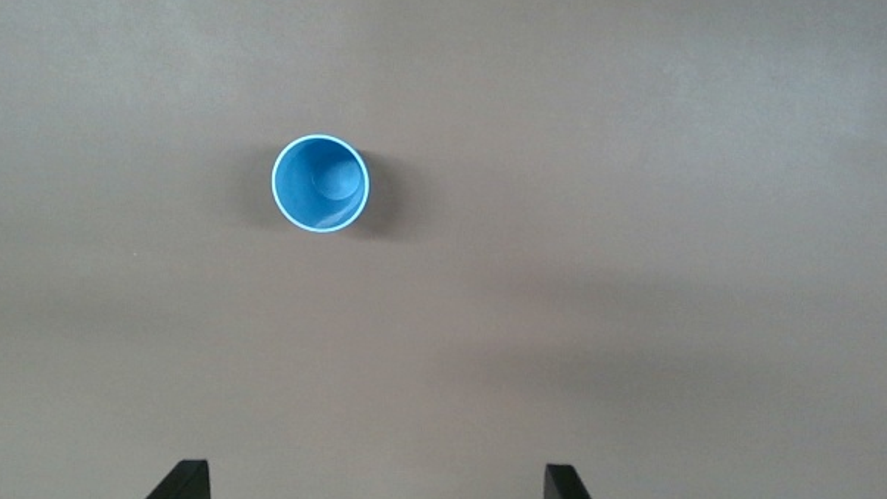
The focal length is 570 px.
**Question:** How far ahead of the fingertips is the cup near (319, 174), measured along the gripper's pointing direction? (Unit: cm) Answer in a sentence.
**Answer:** Projected onto the approach axis, the distance from the fingertips to the cup near (319, 174) comes to 41.1 cm.

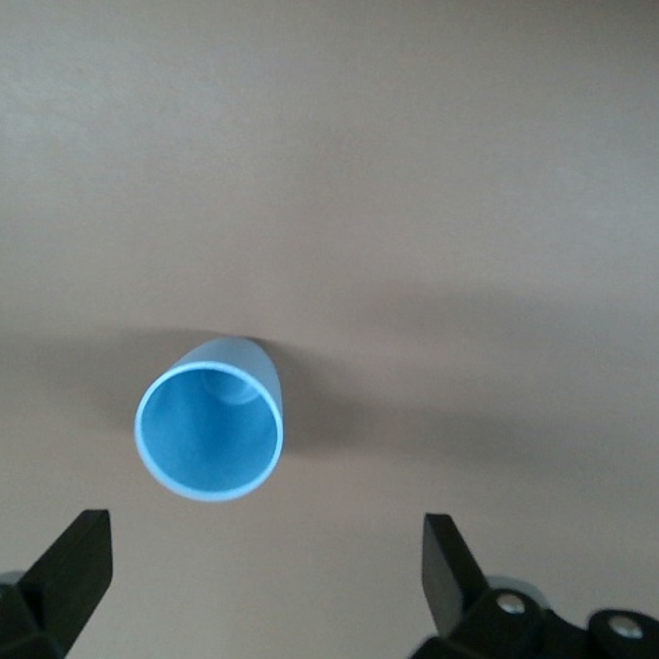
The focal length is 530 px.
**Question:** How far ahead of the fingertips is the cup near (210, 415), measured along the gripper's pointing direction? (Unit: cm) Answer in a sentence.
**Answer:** Projected onto the approach axis, the distance from the fingertips to the cup near (210, 415) comes to 20.6 cm.

